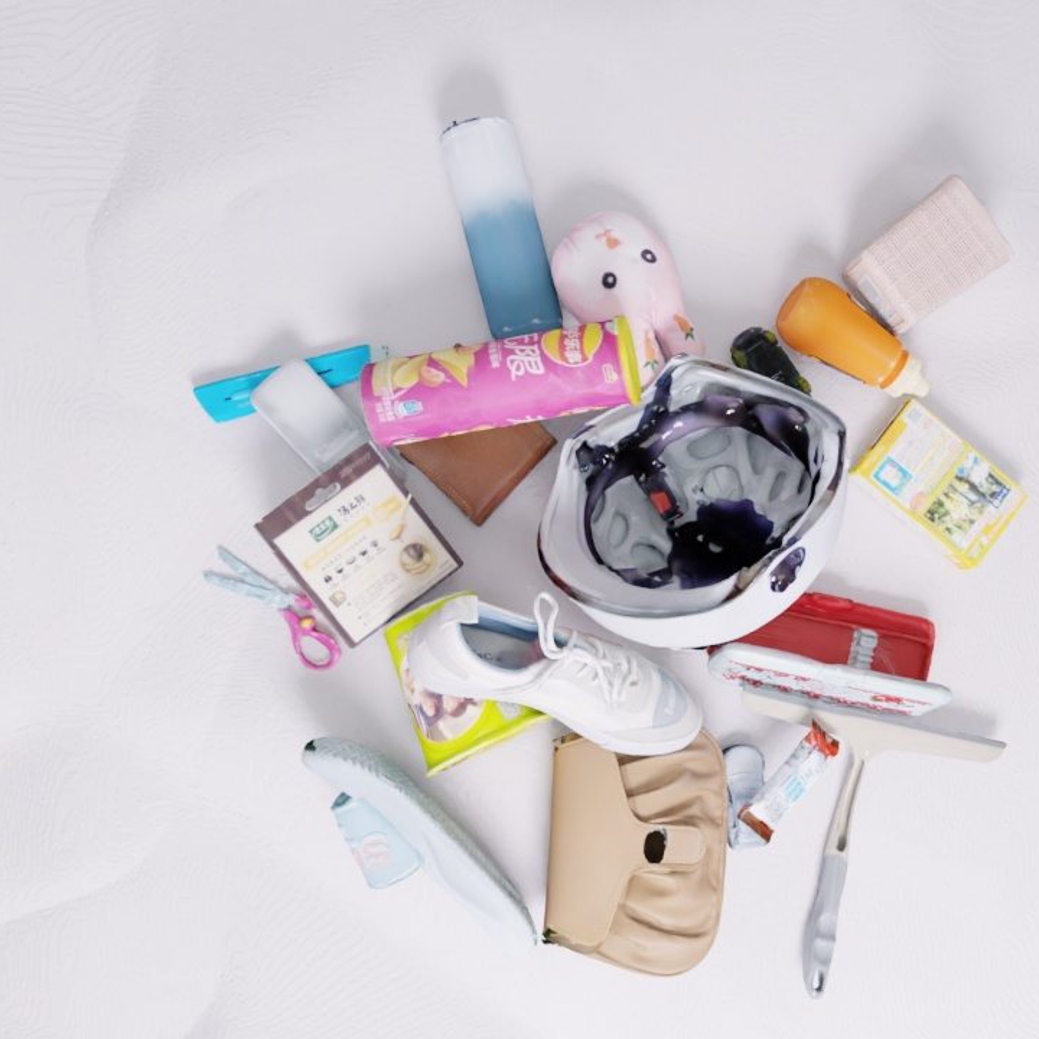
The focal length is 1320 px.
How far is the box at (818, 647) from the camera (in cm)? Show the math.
Edge pixels: (711, 652), (948, 701)
True size: about 20.4 cm
Size in pixels = sqrt((948 - 711)^2 + (701 - 652)^2) = 242 px
Distance from the camera = focal length * true size / size in pixels = 1320 * 20.4 / 242 = 111.3 cm
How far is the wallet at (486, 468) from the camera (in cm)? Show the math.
Edge pixels: (540, 423), (458, 510)
True size: about 9.9 cm
Size in pixels = sqrt((540 - 458)^2 + (510 - 423)^2) = 120 px
Distance from the camera = focal length * true size / size in pixels = 1320 * 9.9 / 120 = 108.9 cm
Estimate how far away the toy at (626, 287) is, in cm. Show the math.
Edge pixels: (582, 221), (656, 372)
True size: about 14.2 cm
Size in pixels = sqrt((656 - 582)^2 + (372 - 221)^2) = 168 px
Distance from the camera = focal length * true size / size in pixels = 1320 * 14.2 / 168 = 111.6 cm
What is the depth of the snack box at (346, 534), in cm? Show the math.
Edge pixels: (310, 482), (407, 608)
True size: about 12.7 cm
Size in pixels = sqrt((407 - 310)^2 + (608 - 482)^2) = 159 px
Distance from the camera = focal length * true size / size in pixels = 1320 * 12.7 / 159 = 105.4 cm
